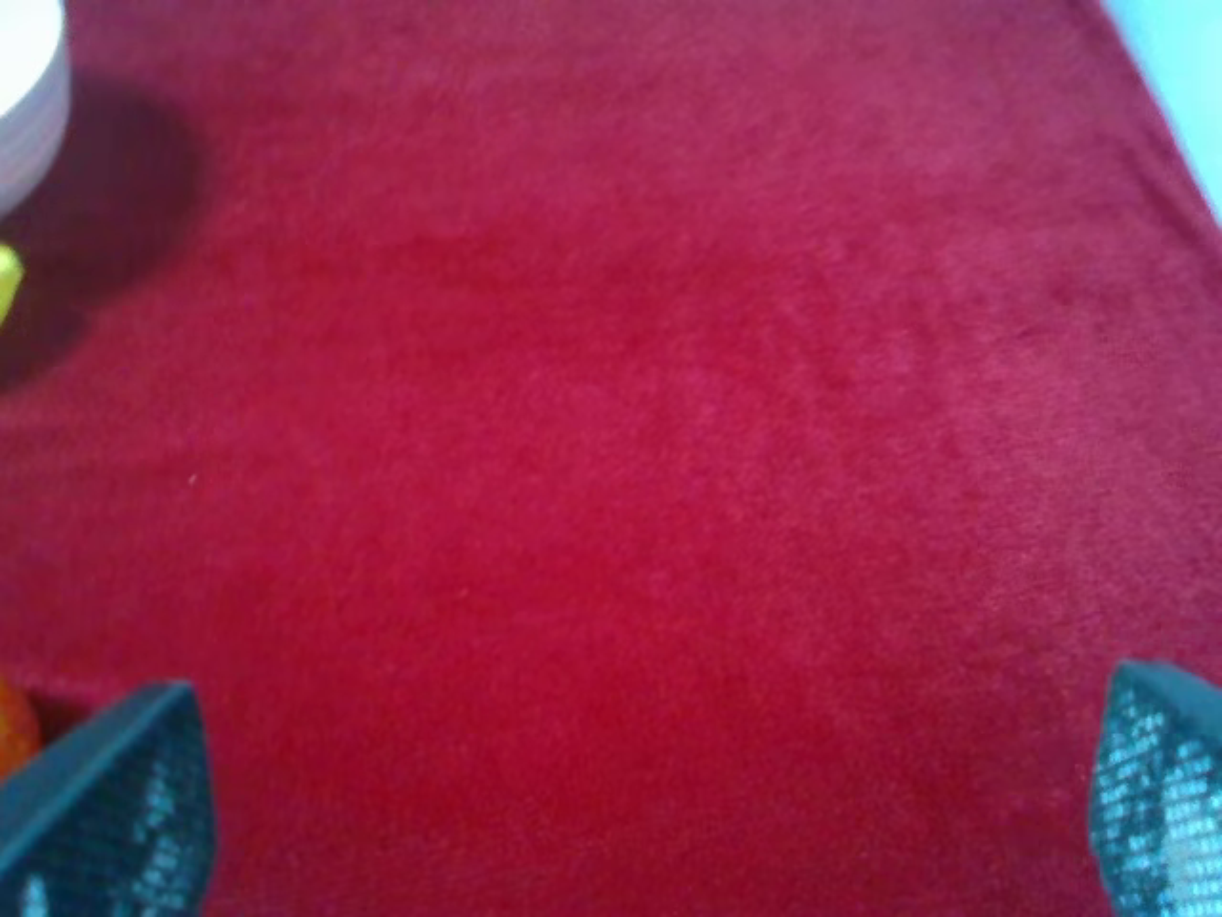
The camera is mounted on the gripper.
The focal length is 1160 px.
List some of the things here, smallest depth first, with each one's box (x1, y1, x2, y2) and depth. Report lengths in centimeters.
- orange round fruit: [0, 678, 40, 779], 34.3 cm
- yellow-green plastic object: [0, 245, 23, 325], 44.2 cm
- white bowl: [0, 0, 71, 218], 44.4 cm

